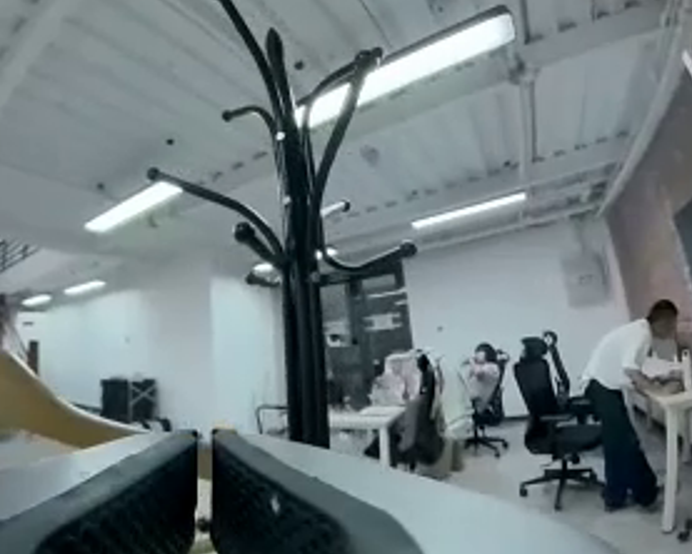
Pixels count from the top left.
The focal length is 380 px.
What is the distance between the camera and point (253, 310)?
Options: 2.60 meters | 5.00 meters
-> 5.00 meters
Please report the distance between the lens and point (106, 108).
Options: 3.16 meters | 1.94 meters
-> 1.94 meters
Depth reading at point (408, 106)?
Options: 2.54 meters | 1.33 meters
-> 2.54 meters
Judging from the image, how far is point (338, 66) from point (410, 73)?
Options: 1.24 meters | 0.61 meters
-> 0.61 meters
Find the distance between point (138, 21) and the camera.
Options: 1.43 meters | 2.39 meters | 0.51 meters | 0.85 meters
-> 1.43 meters
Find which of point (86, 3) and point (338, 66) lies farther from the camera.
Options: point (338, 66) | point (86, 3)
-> point (338, 66)
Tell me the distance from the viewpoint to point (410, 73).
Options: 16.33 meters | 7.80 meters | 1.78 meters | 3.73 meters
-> 1.78 meters
